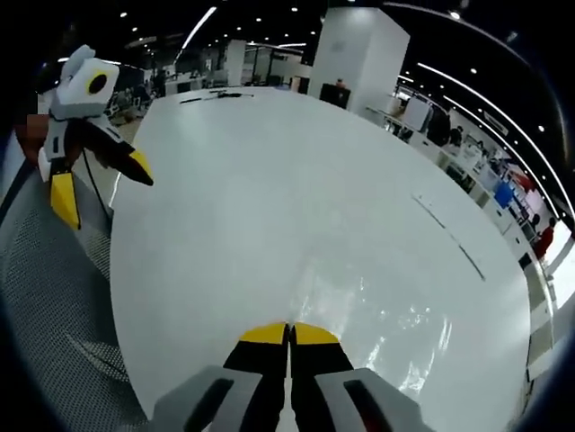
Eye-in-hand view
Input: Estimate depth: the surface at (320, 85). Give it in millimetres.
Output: approximately 2163 millimeters
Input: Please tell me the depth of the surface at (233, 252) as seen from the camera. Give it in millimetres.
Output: approximately 200 millimeters
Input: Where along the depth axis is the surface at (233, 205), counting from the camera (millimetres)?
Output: approximately 249 millimeters
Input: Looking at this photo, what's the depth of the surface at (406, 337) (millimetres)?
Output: approximately 157 millimeters
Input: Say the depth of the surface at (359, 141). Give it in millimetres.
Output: approximately 564 millimeters
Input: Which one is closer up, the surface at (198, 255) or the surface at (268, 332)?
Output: the surface at (268, 332)
